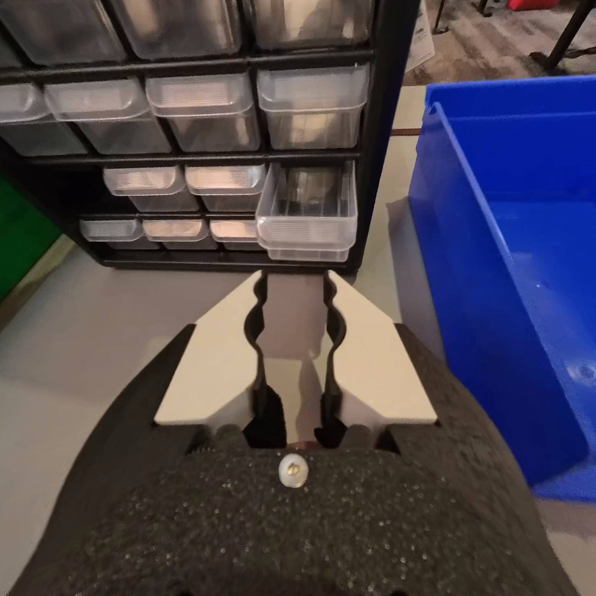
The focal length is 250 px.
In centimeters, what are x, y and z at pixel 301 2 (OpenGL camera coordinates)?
(0.1, 12.3, -10.4)

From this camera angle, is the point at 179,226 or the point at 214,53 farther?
the point at 179,226

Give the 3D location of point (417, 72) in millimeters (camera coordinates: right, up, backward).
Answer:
(971, 1834, -2033)

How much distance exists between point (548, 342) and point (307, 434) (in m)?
0.142

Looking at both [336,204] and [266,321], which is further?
[266,321]

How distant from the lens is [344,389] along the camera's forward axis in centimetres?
6.9

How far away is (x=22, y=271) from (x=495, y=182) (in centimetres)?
52.3

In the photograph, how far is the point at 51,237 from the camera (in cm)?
29.3

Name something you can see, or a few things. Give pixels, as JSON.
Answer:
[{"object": "protruding clear drawer", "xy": [308, 222]}]

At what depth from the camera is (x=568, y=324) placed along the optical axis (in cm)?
20.0

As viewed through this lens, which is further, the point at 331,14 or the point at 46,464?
the point at 46,464

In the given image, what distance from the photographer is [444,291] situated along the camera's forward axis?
19.5 centimetres

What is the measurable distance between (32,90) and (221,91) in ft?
0.356

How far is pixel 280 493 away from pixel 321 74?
0.164m

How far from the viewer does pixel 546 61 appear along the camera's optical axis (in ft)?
6.072

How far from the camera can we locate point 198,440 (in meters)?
0.060

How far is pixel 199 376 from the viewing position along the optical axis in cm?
7.4

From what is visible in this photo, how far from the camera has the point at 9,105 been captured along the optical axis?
0.141m
